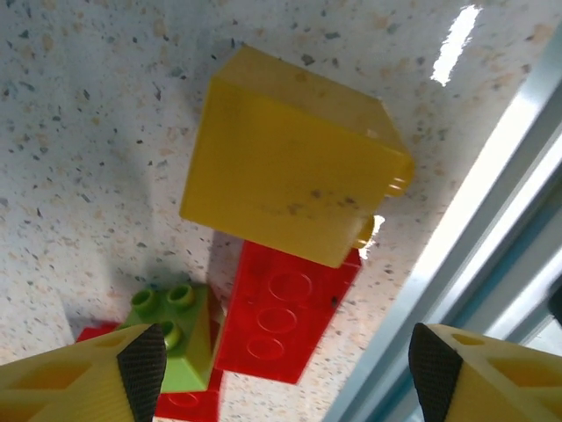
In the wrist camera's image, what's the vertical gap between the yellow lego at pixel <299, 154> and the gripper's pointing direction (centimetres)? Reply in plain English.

Move 5.4 centimetres up.

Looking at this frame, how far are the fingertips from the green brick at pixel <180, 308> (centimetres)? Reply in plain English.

I'd put it at 4.9 centimetres.

